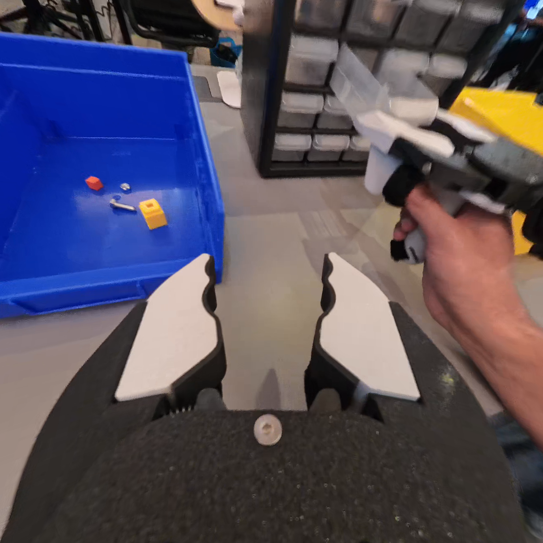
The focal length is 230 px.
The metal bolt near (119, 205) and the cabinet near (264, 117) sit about 0.20 m from each other.
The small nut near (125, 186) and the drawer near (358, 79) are 0.28 m apart.
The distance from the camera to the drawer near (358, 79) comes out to 0.22 m.
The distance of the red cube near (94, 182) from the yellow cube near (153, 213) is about 0.09 m.
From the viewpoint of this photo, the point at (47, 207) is 0.25 m away.
